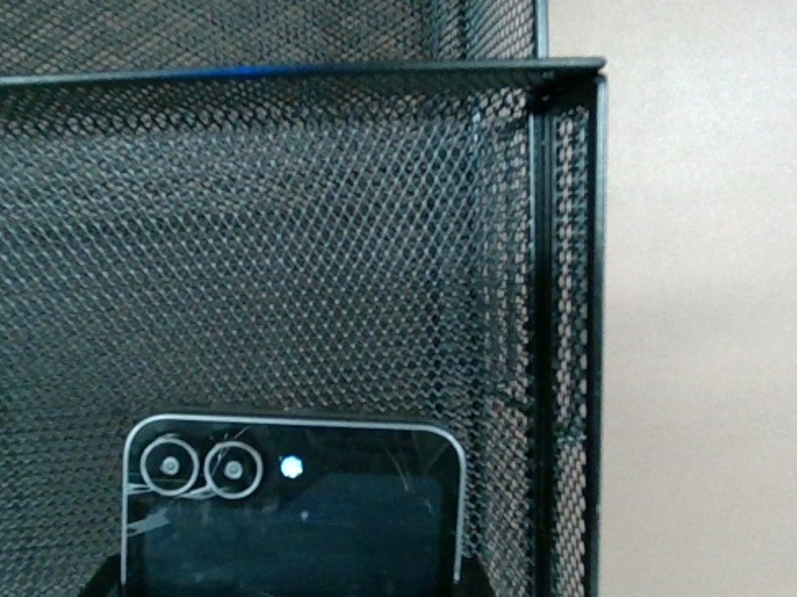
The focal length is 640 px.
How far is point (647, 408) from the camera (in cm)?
31.2
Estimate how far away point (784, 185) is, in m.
0.30
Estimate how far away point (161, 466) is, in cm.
13.3
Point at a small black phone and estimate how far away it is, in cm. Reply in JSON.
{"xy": [293, 545], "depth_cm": 13.5}
